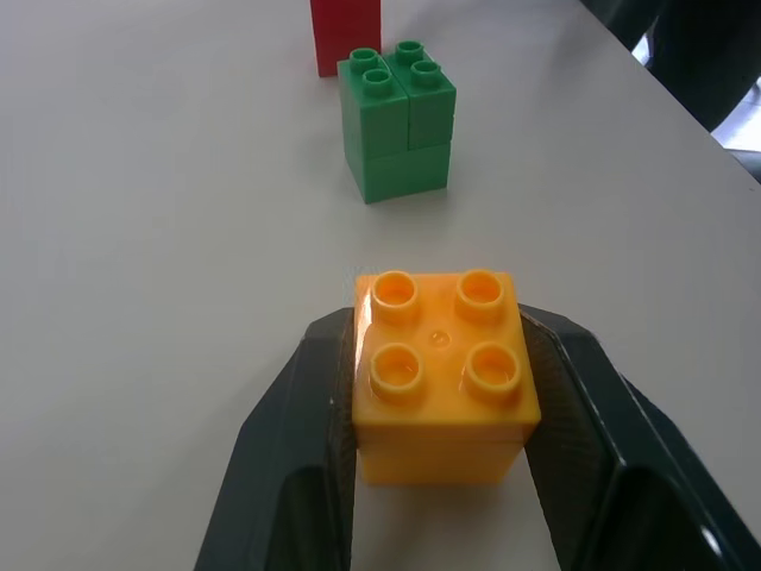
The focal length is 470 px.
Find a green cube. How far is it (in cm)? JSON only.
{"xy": [432, 92], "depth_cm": 14.3}
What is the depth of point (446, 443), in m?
0.081
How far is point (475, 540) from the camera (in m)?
0.087
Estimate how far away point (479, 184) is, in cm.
16.5
